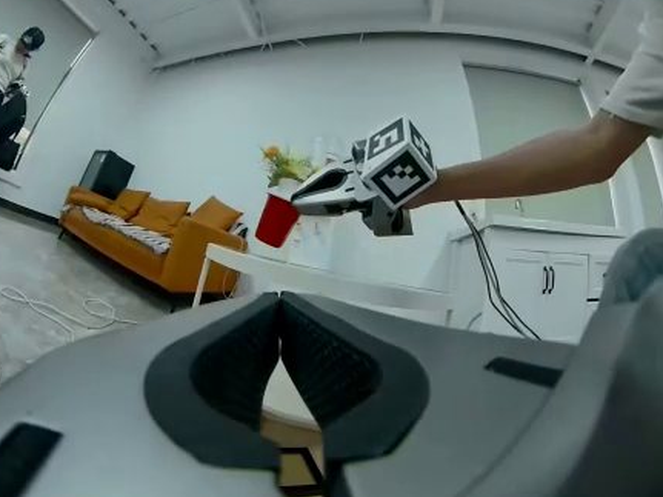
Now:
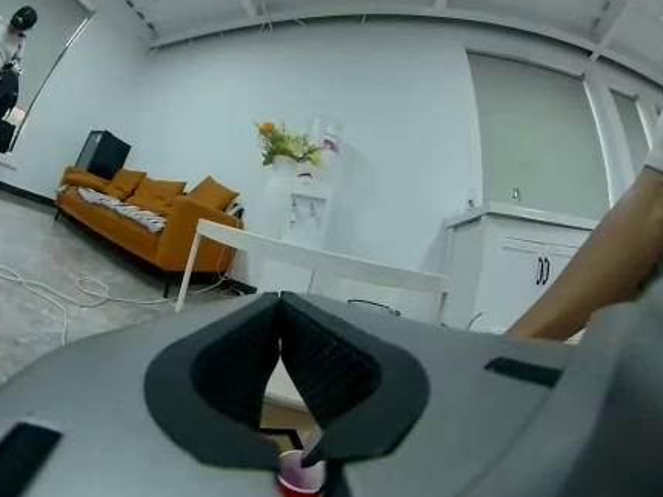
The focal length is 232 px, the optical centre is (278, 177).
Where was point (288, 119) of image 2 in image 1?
[292, 142]
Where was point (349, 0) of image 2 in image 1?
[347, 20]
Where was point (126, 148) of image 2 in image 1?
[130, 168]
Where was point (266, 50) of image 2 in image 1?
[267, 70]
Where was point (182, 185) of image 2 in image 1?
[186, 205]
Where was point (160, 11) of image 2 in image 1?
[163, 32]
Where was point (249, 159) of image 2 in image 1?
[254, 181]
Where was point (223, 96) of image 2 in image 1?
[226, 116]
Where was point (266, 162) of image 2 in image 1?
[271, 184]
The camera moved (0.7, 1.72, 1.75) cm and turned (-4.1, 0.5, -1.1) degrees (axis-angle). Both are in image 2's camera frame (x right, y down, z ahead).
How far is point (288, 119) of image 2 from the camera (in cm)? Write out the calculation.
Same point in image 1: (292, 142)
Lens distortion: small
Corrected for the turn = (292, 142) rotated by (4.1, -0.5, 1.1) degrees = (291, 125)
Shift in y = 125 - 119 = 6 px, too small to triangulate
Estimated depth ~ 194.0 cm
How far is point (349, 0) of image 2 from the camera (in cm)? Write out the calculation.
Same point in image 1: (347, 20)
Lens distortion: too large to triangulate
Estimated depth ~ 204.4 cm
